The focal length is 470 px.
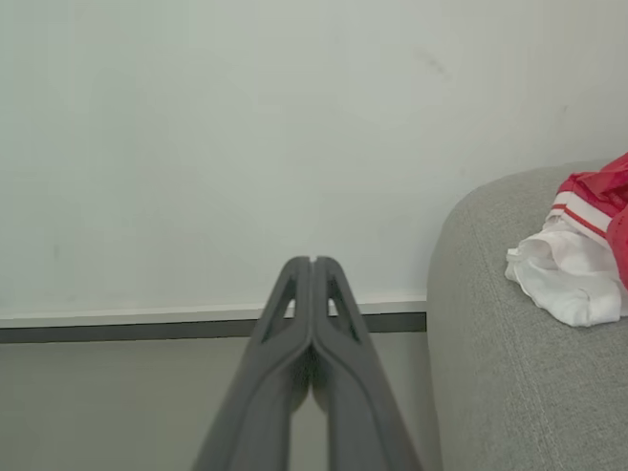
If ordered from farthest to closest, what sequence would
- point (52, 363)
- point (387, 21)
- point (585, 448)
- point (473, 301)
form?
point (52, 363)
point (387, 21)
point (473, 301)
point (585, 448)

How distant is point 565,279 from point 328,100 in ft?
1.312

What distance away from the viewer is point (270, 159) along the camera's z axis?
659mm

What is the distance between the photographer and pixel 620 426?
22.4cm

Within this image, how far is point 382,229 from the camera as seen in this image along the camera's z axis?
2.285 feet

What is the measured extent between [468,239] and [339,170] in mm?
270

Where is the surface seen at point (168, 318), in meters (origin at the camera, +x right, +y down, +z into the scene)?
(-0.264, 0.150, 0.833)

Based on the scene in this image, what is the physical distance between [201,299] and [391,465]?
0.784 meters

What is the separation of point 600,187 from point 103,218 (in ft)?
2.268

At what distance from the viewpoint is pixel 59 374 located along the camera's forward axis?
32.74 inches

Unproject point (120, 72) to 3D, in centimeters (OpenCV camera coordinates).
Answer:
(-26.0, -21.9, 62.2)

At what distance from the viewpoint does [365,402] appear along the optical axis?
6.7cm

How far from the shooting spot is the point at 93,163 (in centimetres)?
69.8

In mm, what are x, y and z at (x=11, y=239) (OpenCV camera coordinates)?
(-520, 7, 789)

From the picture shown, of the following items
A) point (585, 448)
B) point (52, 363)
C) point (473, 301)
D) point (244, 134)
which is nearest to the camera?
point (585, 448)

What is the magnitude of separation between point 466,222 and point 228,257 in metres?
0.424

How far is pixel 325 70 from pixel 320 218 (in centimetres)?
21.4

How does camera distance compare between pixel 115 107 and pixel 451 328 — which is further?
pixel 115 107

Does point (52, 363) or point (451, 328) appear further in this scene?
point (52, 363)

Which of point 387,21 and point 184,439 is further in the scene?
point 184,439

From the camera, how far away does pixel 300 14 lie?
0.560 metres

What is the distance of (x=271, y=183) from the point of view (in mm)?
680

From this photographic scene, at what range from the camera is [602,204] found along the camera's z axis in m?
0.291
